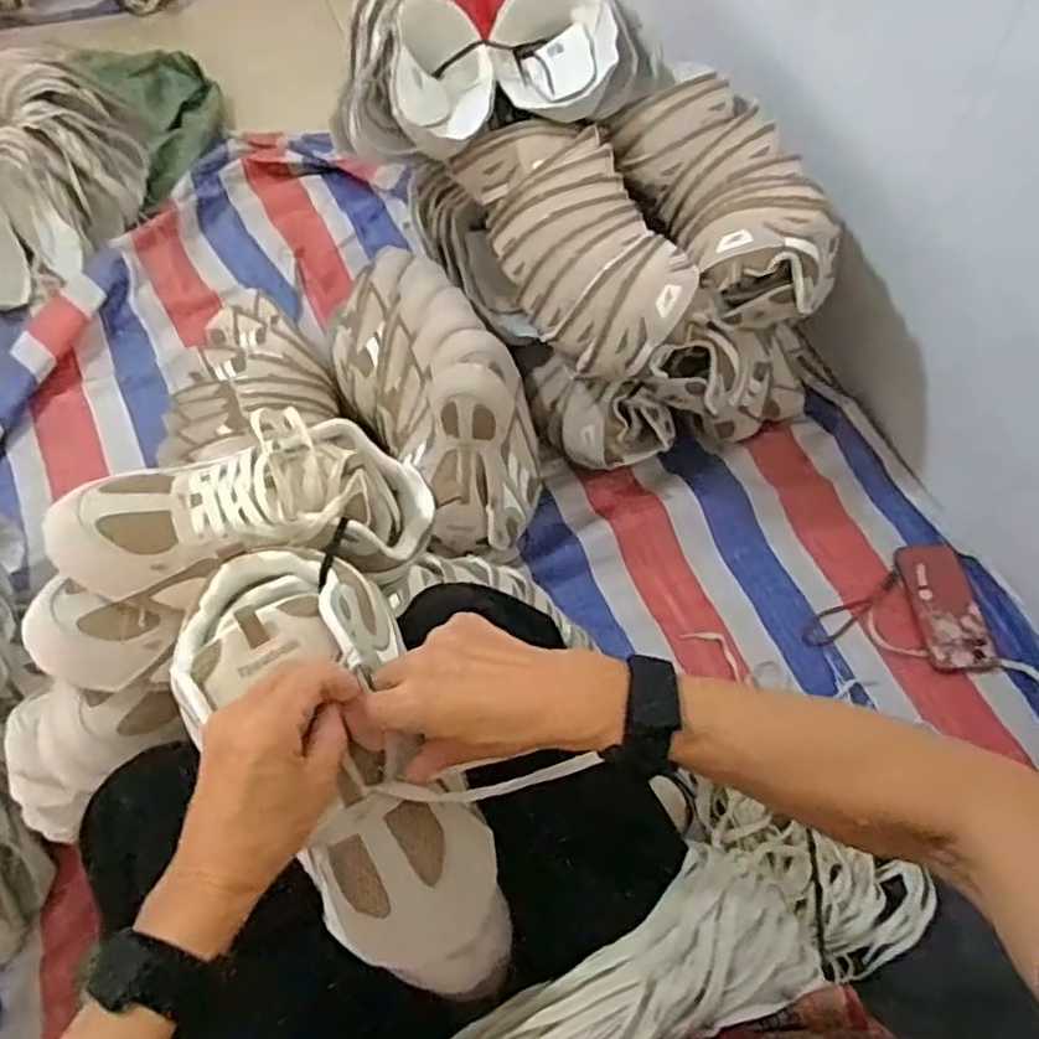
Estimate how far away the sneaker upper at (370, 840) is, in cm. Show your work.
Endpoints: (255, 551), (455, 998)
True span ≈ 28.2 cm
Span in pixels = sqrt((455 - 255)^2 + (998 - 551)^2) = 490 px
Focal length ≈ 770 px
Depth = focal length * true span / span in pixels = 770 * 28.2 / 490 = 44.3 cm
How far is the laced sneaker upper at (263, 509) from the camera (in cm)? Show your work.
Endpoints: (43, 543), (423, 479)
True span ≈ 27.3 cm
Span in pixels = sqrt((423 - 43)^2 + (543 - 479)^2) = 385 px
Depth = focal length * true span / span in pixels = 770 * 27.3 / 385 = 54.6 cm
